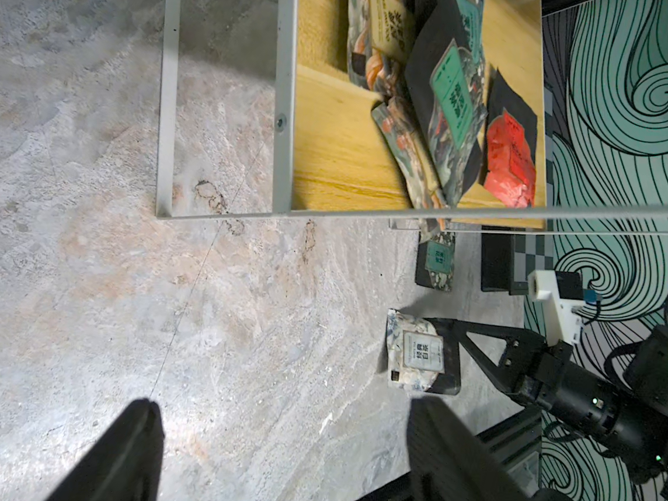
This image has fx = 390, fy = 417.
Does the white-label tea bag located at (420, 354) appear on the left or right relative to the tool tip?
With respect to the fingers, the white-label tea bag located at (420, 354) is located on the right.
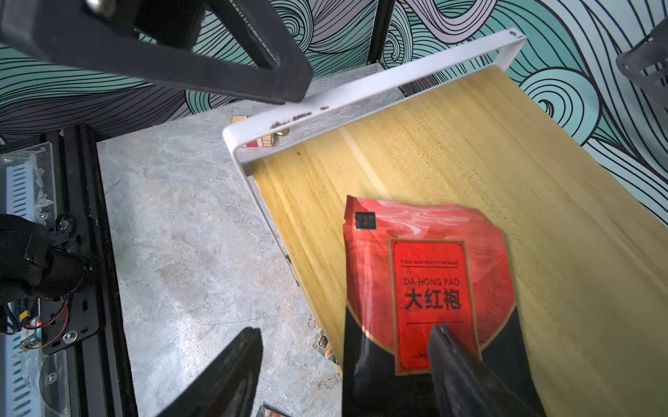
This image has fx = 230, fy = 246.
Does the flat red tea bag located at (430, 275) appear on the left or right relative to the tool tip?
With respect to the fingers, the flat red tea bag located at (430, 275) is located on the right.
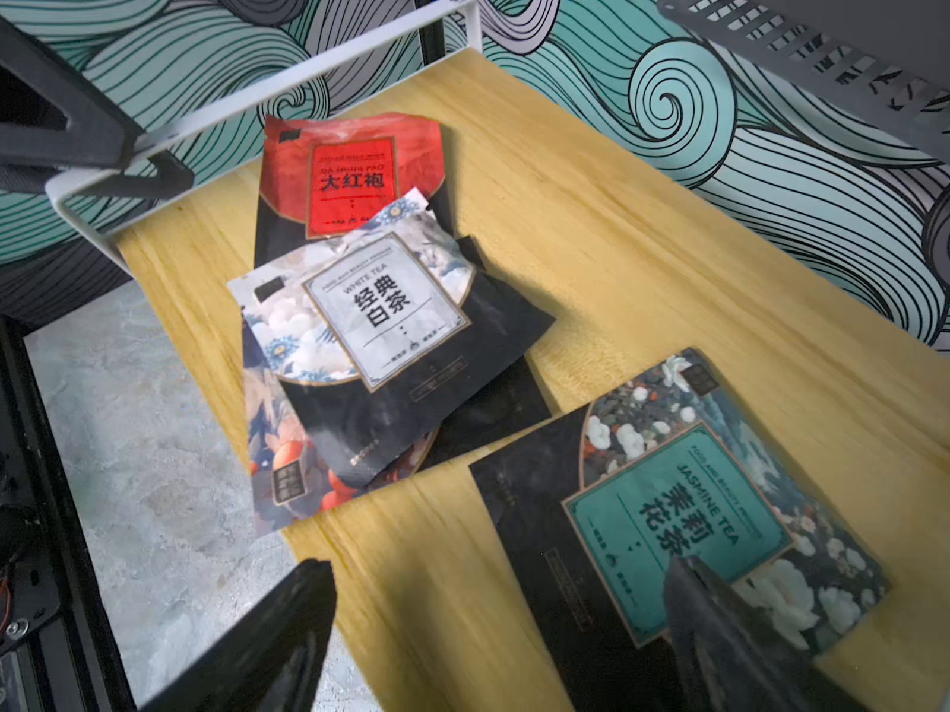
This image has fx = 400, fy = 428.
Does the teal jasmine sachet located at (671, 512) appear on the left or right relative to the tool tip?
With respect to the fingers, the teal jasmine sachet located at (671, 512) is located on the right.
